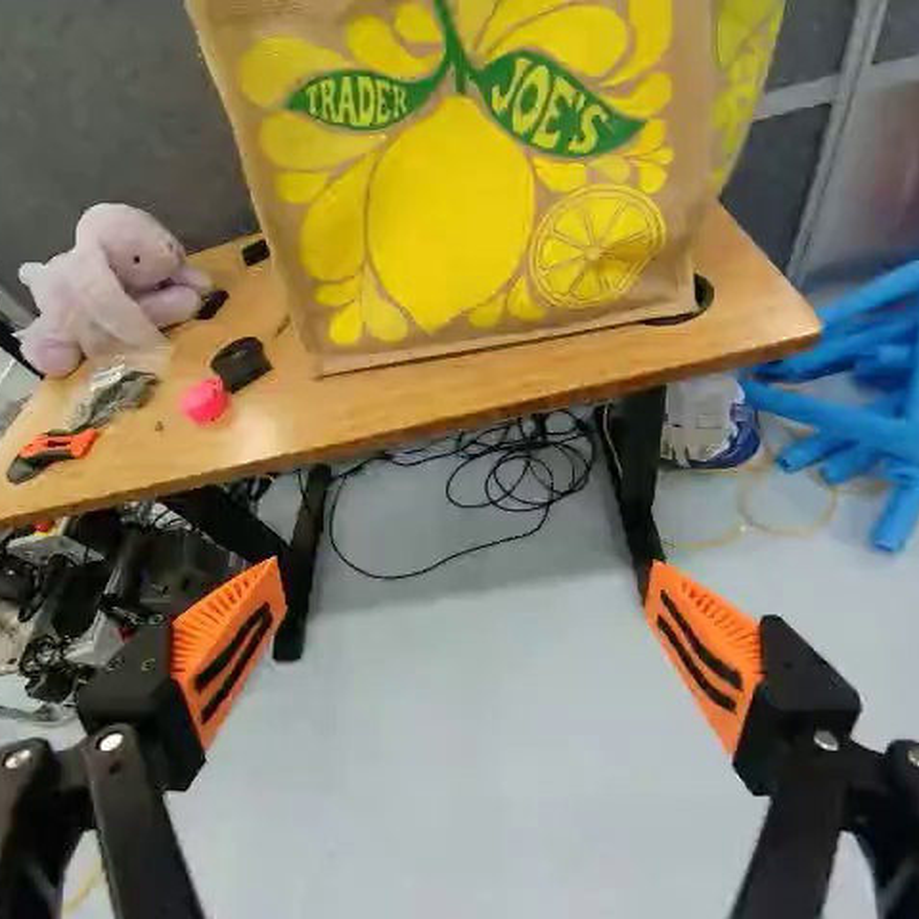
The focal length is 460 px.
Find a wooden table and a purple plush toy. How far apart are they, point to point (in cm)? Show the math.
Wooden table: pixel (427, 406), depth ≈ 47.4 cm
Purple plush toy: pixel (110, 290), depth ≈ 62.5 cm
Gap in the image plane ≈ 48.7 cm
Depth gap = 62.5 − 47.4 = 15.1 cm
Total distance = √(gap in the image plane² + depth gap²) = √(48.7² + 15.1²) = 51.0 cm
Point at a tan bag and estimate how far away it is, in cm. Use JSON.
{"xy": [468, 211], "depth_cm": 43.8}
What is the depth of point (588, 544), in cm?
106.8
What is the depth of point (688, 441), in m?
0.99
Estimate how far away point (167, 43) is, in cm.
73.6
